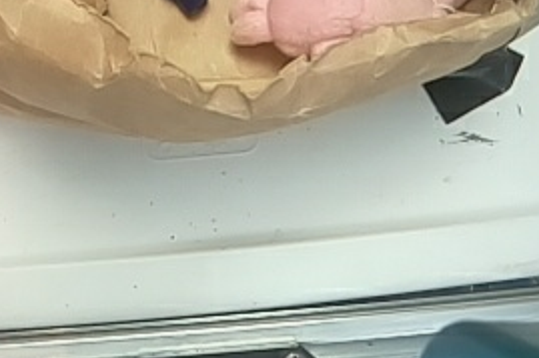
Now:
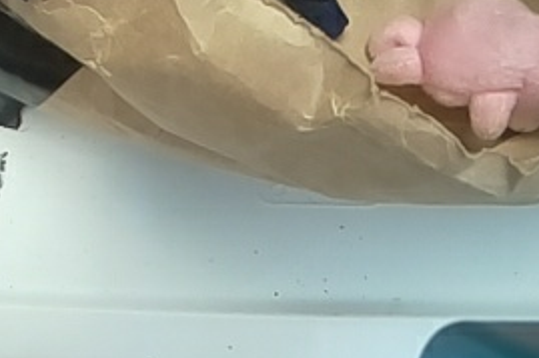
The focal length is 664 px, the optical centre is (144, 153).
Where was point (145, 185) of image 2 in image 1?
[49, 156]
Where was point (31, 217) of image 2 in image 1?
out of view
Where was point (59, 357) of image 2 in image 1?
out of view
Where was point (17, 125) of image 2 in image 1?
out of view
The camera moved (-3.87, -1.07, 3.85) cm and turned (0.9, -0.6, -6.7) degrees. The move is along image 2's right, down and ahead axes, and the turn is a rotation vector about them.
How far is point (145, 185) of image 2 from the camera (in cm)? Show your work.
Match in image 1: (49, 156)
Lens distortion: small
Without the rotation = (49, 156) rotated by (-0.9, 0.6, 6.7) degrees = (56, 156)
Shift in x = 56 − 145 = -89 px
Pixels from centre = 56 − 144 = -88 px
Depth = (focal length × move right − pixels from centre × move ahead) ÷ shift = (664 × (-3.87) − (-88) × 3.85) ÷ (-89) = (-2569.68 − (-338.8)) ÷ (-89) = -2230.88 ÷ (-89) = 25.1 cm
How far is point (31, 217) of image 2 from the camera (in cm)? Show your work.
Match in image 1: out of view, so can't triangulate
Depth ≈ 25.0 cm
